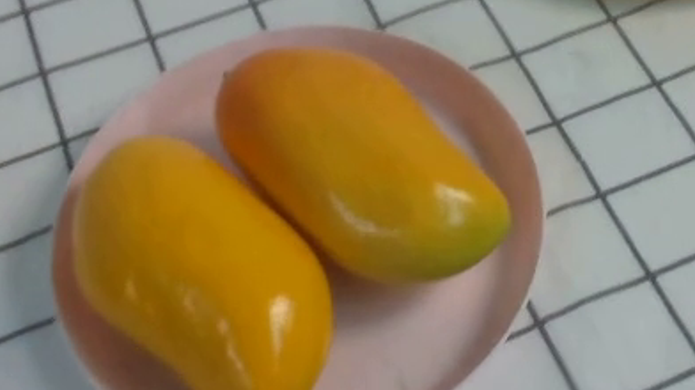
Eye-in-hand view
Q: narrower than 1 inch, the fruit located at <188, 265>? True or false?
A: False
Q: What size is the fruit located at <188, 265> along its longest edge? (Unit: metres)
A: That's around 0.104 metres.
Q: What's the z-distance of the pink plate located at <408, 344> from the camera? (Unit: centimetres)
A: It's roughly 38.3 centimetres from the lens.
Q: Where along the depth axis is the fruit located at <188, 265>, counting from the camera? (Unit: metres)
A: Close to 0.343 metres.
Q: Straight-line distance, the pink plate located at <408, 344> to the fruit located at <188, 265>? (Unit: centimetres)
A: Looks like 8.6 centimetres.
